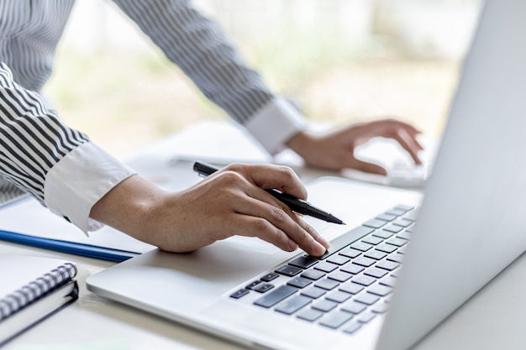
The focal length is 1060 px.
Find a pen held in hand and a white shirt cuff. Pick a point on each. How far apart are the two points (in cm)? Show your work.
Pen held in hand: at (281, 197), depth: about 87.6 cm
White shirt cuff: at (82, 183), depth: about 88.1 cm
Gap across the image: about 16.6 cm
Depth gap = 88.1 - 87.6 = 0.5 cm
Distance = sqrt(gap across the image^2 + depth gap^2) = sqrt(16.6^2 + 0.5^2) = 16.6 cm
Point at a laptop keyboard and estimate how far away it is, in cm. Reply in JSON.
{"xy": [340, 275], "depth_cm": 79.7}
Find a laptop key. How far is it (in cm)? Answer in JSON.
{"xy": [345, 240], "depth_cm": 87.8}
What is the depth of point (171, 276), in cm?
80.7
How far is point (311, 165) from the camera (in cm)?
118.2
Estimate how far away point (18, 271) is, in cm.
78.0
